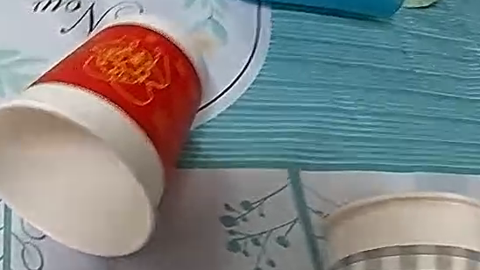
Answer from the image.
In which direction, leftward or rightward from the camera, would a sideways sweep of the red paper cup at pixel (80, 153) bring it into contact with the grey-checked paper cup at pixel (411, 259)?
rightward
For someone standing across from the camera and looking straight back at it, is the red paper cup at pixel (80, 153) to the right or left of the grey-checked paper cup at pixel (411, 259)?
right
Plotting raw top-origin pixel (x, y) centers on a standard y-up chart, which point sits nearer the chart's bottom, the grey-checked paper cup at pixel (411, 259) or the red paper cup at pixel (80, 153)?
the red paper cup
